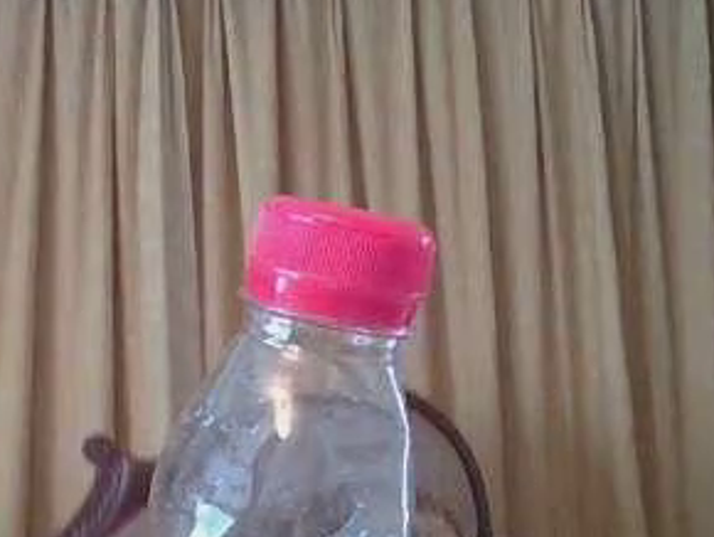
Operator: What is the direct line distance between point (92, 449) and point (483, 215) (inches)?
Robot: approximately 52 inches
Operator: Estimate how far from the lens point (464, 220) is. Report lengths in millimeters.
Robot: approximately 2754 millimeters
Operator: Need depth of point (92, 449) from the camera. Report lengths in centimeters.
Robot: approximately 193 centimeters
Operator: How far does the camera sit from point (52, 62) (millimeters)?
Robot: approximately 2616 millimeters
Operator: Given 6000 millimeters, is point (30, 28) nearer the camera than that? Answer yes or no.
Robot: yes
